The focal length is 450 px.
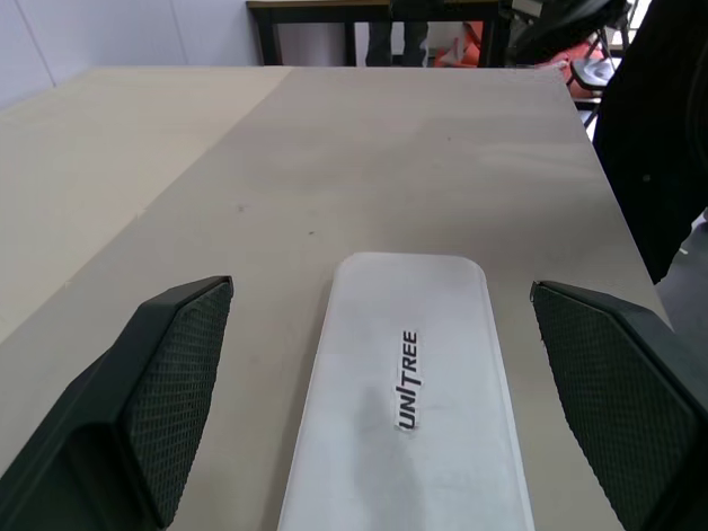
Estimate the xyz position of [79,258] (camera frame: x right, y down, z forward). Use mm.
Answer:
(-195, -5, 313)

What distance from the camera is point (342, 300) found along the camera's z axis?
242 mm

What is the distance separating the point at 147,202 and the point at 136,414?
351 mm

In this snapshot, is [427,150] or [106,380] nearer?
[106,380]

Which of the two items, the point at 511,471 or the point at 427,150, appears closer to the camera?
the point at 511,471

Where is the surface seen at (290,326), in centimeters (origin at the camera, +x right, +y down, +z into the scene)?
(-3.5, 3.3, 24.5)

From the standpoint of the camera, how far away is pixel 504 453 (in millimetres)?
171

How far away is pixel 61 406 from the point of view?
5.9 centimetres

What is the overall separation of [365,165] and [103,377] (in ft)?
1.190

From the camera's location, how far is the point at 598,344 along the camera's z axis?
0.254 feet

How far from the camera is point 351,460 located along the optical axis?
171 millimetres

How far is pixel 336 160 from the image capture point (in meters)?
0.417

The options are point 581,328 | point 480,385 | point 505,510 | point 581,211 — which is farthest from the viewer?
point 581,211

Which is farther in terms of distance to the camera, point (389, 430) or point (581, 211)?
point (581, 211)

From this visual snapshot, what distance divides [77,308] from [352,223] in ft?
0.618

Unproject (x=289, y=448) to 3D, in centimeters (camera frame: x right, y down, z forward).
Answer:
(-2.8, 7.8, 19.0)

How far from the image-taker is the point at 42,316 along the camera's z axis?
0.268 m

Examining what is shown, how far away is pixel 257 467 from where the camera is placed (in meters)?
0.182

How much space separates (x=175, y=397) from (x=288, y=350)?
0.163 meters

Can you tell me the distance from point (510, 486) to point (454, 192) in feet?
0.814

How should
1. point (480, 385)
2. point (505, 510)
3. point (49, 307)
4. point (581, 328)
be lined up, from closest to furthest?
1. point (581, 328)
2. point (505, 510)
3. point (480, 385)
4. point (49, 307)

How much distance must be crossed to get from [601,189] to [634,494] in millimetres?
349

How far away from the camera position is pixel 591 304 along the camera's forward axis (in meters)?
0.081
